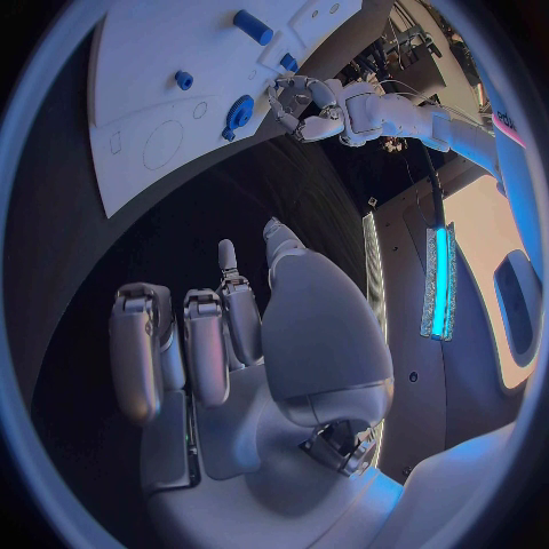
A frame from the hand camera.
Question: From where this photo was taken, how far away is point (152, 142)? No need to be exact.
Answer: Looks like 147mm.

Question: What's the z-distance of point (148, 153) from the camera? No need to be exact.
Answer: Point (148, 153) sits about 153mm away.

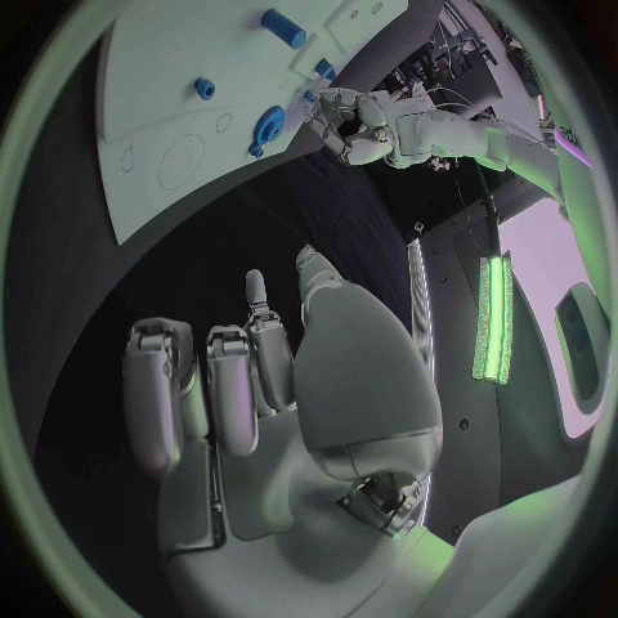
Question: From where this photo was taken, how far away is point (173, 152)? No need to be exact.
Answer: Looks like 140mm.

Question: What's the z-distance of point (177, 157) from the camera? No need to be exact.
Answer: Point (177, 157) sits about 152mm away.

